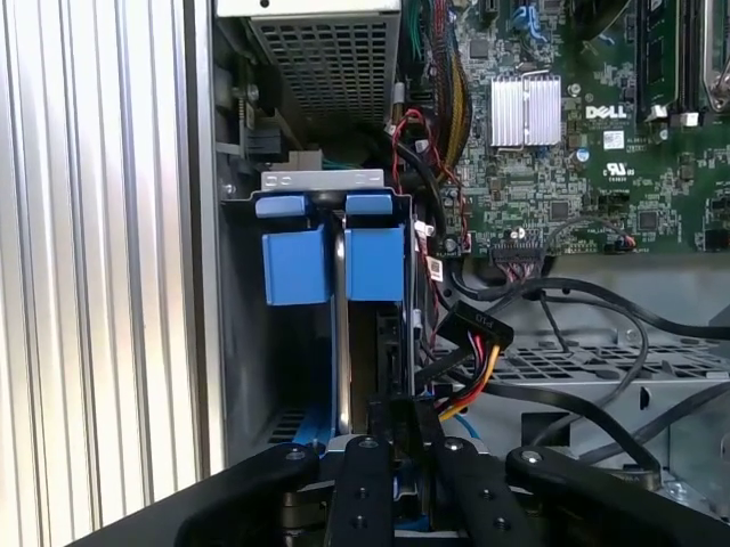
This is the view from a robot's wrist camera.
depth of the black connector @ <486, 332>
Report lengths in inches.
6.6 inches or so.
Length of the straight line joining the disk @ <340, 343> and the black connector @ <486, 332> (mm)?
Straight line: 55 millimetres.
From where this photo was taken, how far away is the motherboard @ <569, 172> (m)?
0.295 metres, roughly.
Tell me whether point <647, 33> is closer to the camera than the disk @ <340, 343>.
No
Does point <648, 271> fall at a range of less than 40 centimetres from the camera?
Yes
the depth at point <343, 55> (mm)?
Point <343, 55> sits about 182 millimetres away.
